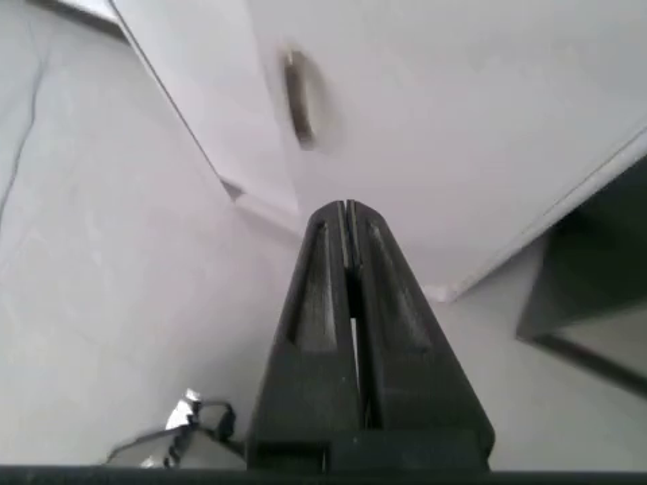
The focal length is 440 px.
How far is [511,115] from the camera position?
0.339m

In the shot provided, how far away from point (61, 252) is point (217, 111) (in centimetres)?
74.5

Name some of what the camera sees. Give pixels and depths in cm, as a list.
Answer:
- door (492,108): 34.4 cm

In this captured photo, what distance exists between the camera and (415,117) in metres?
0.402

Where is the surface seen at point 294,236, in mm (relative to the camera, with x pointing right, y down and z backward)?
(-67, -15, -1011)

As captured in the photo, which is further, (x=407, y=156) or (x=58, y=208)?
(x=58, y=208)

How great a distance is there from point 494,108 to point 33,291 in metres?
1.165

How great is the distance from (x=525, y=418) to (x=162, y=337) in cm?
80.8

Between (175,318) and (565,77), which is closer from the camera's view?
(565,77)

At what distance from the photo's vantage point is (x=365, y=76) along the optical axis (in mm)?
381

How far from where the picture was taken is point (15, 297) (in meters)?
1.094

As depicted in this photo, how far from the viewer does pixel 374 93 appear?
15.73 inches

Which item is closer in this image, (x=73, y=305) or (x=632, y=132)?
(x=632, y=132)

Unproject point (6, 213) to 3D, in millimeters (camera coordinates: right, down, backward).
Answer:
(-833, -76, -1134)

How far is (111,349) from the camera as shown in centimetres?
103.8

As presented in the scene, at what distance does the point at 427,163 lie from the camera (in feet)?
1.530

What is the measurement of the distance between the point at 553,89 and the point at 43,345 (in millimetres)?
1187

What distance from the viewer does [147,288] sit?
105.0cm
